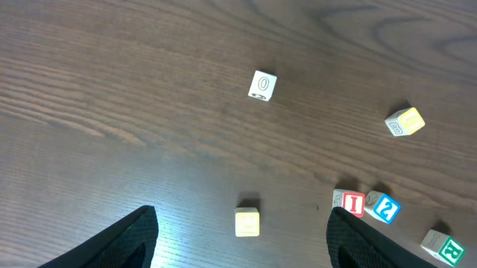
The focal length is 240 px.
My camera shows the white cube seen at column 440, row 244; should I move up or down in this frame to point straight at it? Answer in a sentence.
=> In this camera frame, the fingers aim at the white cube seen at column 440, row 244 once they move down.
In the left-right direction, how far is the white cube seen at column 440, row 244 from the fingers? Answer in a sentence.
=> Lining my fingers up with the white cube seen at column 440, row 244 takes a sideways move of 27.0 cm right.
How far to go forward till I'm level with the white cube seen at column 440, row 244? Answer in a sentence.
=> In the gripper's forward direction, the gap from the tips to the white cube seen at column 440, row 244 measures 15.5 cm.
